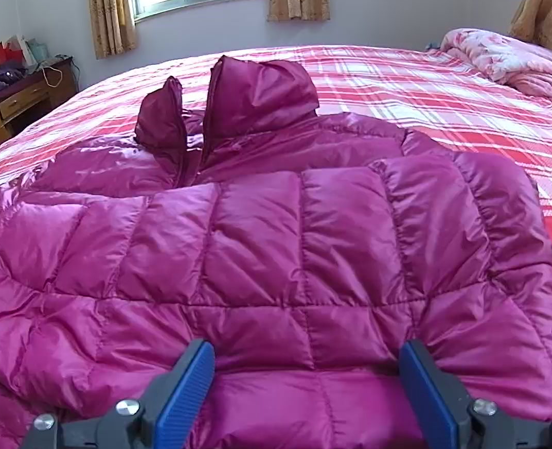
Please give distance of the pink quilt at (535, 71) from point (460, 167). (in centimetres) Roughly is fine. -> Estimated: 75 cm.
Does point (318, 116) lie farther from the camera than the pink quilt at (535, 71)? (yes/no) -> No
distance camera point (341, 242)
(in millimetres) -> Roughly 133 mm from the viewpoint.
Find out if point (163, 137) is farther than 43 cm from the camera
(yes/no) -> No
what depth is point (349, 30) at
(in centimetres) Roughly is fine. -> Its depth is about 162 cm.
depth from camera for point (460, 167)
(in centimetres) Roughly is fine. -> That's 16 cm.
